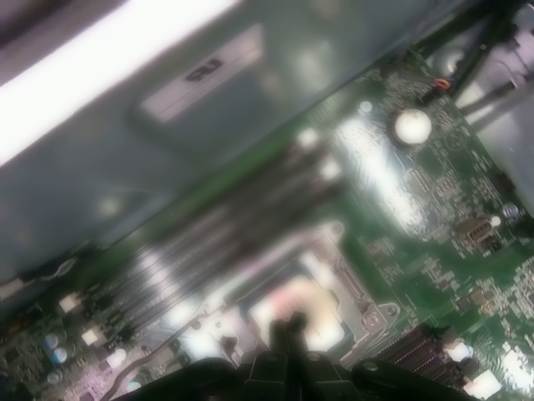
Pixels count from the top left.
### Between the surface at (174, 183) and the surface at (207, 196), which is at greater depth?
The surface at (207, 196).

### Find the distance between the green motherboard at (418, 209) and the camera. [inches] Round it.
7 inches.

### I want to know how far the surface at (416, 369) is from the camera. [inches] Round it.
7 inches.

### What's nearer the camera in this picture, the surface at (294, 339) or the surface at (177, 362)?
The surface at (294, 339).

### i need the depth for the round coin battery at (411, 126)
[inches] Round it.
7 inches.

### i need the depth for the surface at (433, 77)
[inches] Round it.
7 inches.

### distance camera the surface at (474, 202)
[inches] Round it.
7 inches.

